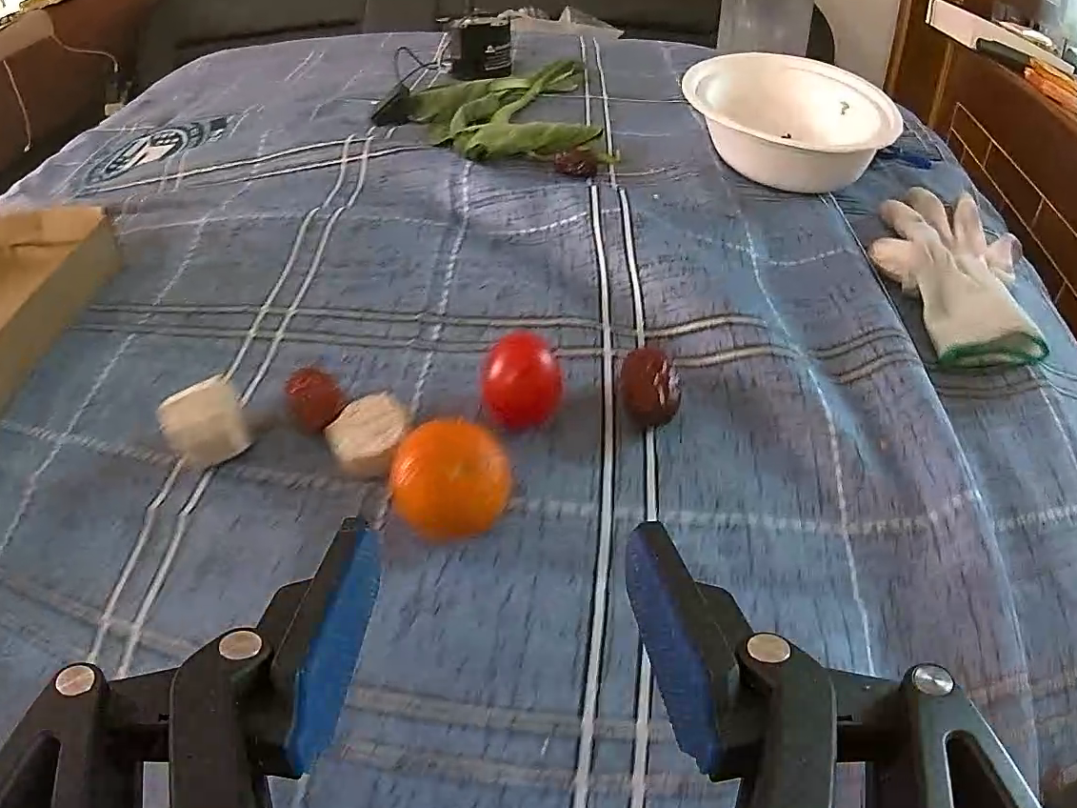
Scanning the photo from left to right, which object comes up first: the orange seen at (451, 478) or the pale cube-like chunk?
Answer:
the pale cube-like chunk
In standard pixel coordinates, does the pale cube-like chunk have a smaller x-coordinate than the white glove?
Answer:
yes
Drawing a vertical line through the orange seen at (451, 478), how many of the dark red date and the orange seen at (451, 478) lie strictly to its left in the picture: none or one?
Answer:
none
